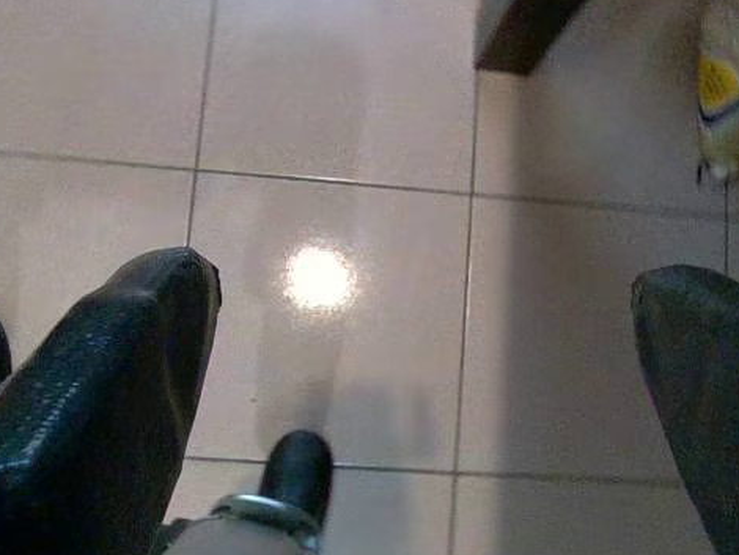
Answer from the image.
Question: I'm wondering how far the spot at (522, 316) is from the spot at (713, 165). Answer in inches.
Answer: 11.3 in or so.

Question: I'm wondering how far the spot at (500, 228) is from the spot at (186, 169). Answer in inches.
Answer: 13.6 in or so.

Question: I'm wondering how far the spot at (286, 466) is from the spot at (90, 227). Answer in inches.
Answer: 12.5 in or so.

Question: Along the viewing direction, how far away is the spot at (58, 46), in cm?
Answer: About 68.5 cm from the camera.

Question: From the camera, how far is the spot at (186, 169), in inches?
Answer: 26.7 in.

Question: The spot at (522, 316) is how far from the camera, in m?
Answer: Looks like 0.687 m.

